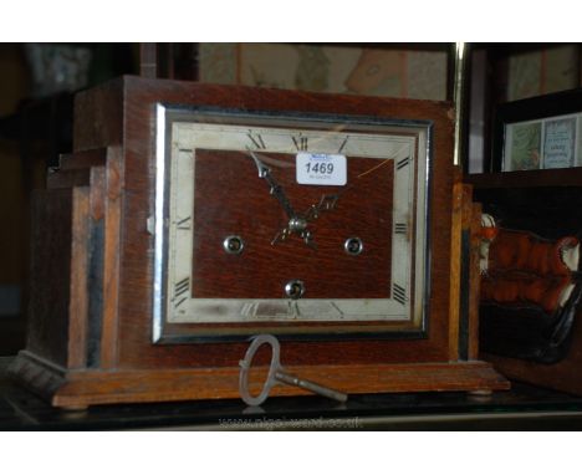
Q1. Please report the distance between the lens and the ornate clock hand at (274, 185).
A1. ~104.6cm

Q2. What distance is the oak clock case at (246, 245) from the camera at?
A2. ~103.8cm

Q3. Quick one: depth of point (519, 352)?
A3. ~112.3cm

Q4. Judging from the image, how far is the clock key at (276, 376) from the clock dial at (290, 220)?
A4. ~10.4cm

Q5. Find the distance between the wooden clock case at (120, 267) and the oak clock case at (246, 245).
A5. ~8.7cm

